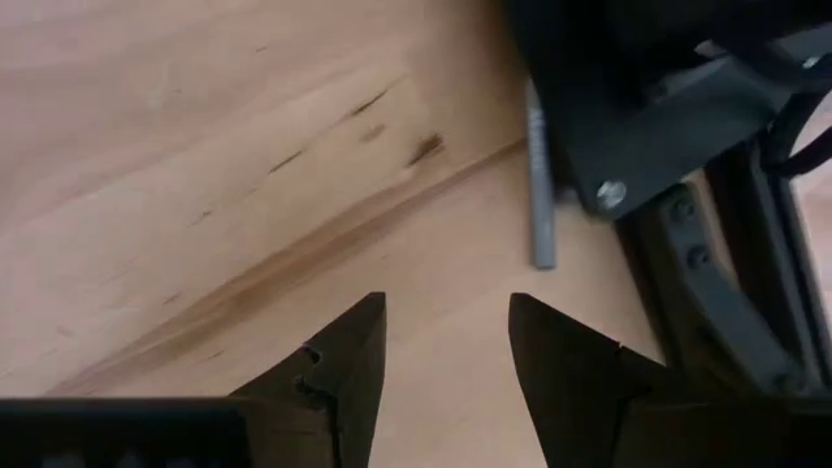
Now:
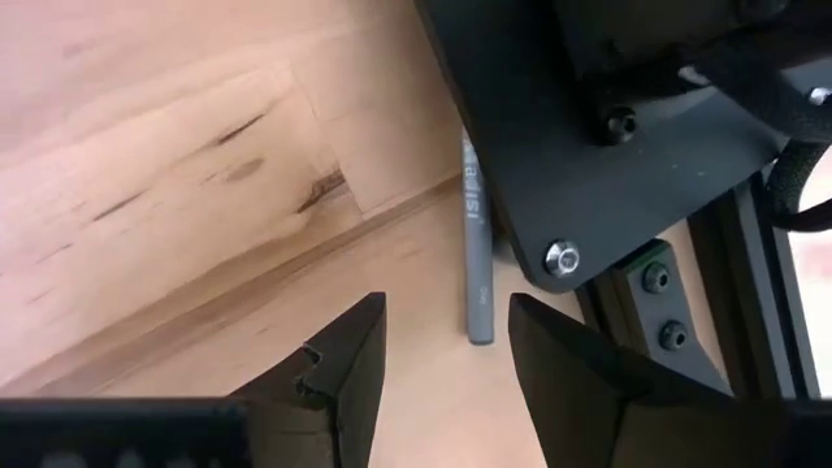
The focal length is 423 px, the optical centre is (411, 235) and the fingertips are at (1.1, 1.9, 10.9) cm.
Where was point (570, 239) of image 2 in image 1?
[616, 178]
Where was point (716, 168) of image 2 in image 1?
[728, 126]
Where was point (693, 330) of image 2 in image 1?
[714, 251]
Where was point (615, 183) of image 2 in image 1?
[649, 136]
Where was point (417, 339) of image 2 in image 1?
[491, 266]
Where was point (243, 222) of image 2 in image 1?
[370, 173]
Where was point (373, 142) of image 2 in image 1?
[466, 111]
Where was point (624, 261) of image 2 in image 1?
[658, 198]
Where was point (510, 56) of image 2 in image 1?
[569, 41]
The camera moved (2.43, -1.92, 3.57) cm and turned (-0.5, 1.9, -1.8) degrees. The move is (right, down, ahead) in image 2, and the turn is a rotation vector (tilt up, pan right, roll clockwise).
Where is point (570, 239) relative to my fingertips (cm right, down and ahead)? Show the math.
In image 1: (616, 178)
Lens distortion: small
With the camera's turn undone = (616, 178) rotated by (0.5, -1.9, 1.8) degrees = (601, 181)
Disparity in y = 181 − 239 = -58 px
Pixels from centre = 181 − 235 = -54 px
Depth = (focal length × move down − pixels from centre × move ahead) ÷ disparity = (423 × (-1.92) − (-54) × 3.57) ÷ (-58) = (-812.16 − (-192.78)) ÷ (-58) = -619.38 ÷ (-58) = 10.7 cm
Right of the camera = (x − centre x) × depth ÷ focal length = (570 − 411) × 10.7 ÷ 423 = 4.0 cm
Down from the camera = (y − centre y) × depth ÷ focal length = (239 − 235) × 10.7 ÷ 423 = 0.1 cm
From the fingertips = (right, down, depth) − fingertips = (4.0, 0.1, 10.7) − (1.1, 1.9, 10.9) = (2.9, -1.8, -0.2) cm
Would the fingertips close on that exact spot? maybe
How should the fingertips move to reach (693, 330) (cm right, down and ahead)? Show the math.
In image 1: (714, 251)
Lens distortion: small
With the camera's turn undone = (714, 251) rotated by (0.5, -1.9, 1.8) degrees = (693, 256)
Disparity in y = 256 − 330 = -74 px
Pixels from centre = 256 − 235 = 21 px
Depth = (focal length × move down − pixels from centre × move ahead) ÷ disparity = (423 × (-1.92) − 21 × 3.57) ÷ (-74) = (-812.16 − 74.97) ÷ (-74) = -887.13 ÷ (-74) = 12.0 cm
Right of the camera = (x − centre x) × depth ÷ focal length = (693 − 411) × 12.0 ÷ 423 = 8.0 cm
Down from the camera = (y − centre y) × depth ÷ focal length = (330 − 235) × 12.0 ÷ 423 = 2.7 cm
From the fingertips = (right, down, depth) − fingertips = (8.0, 2.7, 12.0) − (1.1, 1.9, 10.9) = (6.9, 0.8, 1.1) cm
Would the fingertips close on that exact spot? no
